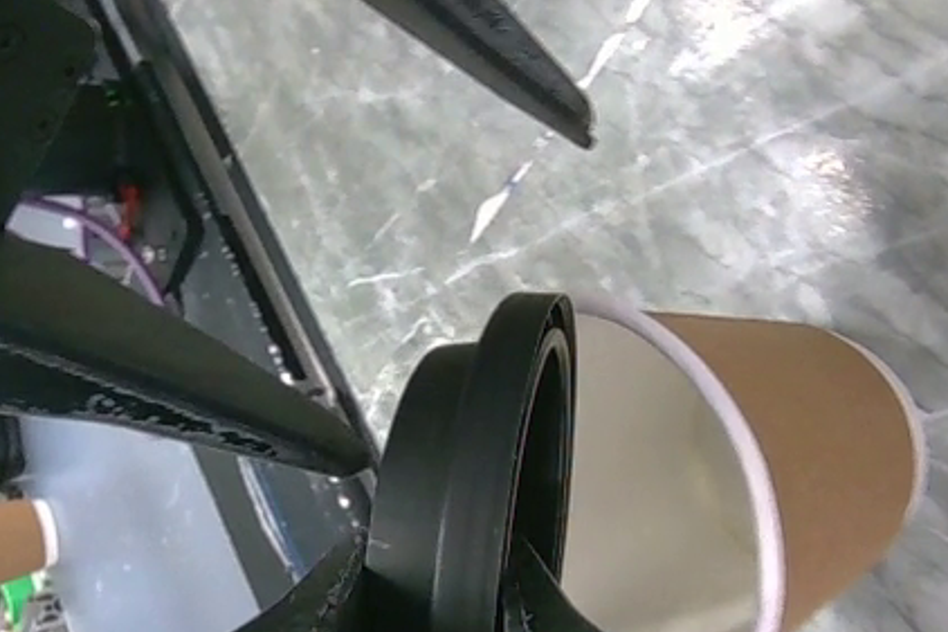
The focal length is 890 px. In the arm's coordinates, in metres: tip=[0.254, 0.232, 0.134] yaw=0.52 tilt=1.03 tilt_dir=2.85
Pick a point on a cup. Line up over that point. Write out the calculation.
Cup: at (751, 450)
Going straight down, the gripper lands at: (567, 514)
Offset right in the image ≈ 0.037 m
Offset up in the image ≈ 0.018 m
Image right, in the arm's axes = (cos(yaw), sin(yaw)) = (cos(0.52), sin(0.52)) = (0.868, 0.497)
Image up, in the arm's axes = (-sin(yaw), cos(yaw)) = (-0.497, 0.868)
Move = offset right × image right + offset up × image up = 0.037 × (0.868, 0.497) + 0.018 × (-0.497, 0.868) = (0.023, 0.034) m
New position = tip + move = (0.254, 0.232) + (0.023, 0.034) = (0.277, 0.266) m
Distance to move = √(0.023² + 0.034²) = 0.041 m
Lined up already (within 0.02 m)? 0.041 ≥ 0.02, so no
